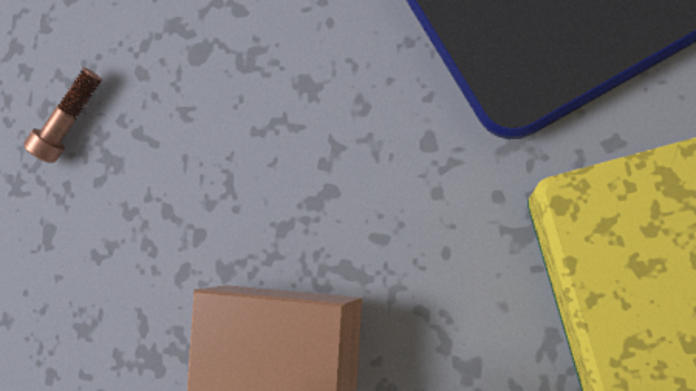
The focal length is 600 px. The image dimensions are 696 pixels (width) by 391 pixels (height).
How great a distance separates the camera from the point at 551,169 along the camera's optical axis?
0.175m

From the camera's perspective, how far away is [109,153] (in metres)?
0.209

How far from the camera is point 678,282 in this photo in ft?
0.429

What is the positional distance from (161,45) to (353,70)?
2.76 inches

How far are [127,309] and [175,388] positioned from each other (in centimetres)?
3.2

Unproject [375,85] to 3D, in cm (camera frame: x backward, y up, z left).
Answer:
(-18.9, 3.4, -0.8)

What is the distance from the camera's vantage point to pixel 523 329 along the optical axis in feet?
0.566

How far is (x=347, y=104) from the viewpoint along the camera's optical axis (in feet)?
0.625

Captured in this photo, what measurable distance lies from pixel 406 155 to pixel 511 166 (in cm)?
3.0

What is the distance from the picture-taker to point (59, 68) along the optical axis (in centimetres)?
21.7

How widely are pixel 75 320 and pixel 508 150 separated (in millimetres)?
157

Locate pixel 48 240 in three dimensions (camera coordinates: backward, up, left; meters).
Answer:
(-0.212, -0.016, 0.109)

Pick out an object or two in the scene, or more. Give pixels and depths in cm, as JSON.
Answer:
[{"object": "block", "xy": [276, 348], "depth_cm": 16.4}, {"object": "bolt", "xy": [62, 118], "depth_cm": 20.4}]

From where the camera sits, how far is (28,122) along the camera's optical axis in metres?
0.219

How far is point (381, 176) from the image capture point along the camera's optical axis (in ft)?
0.610
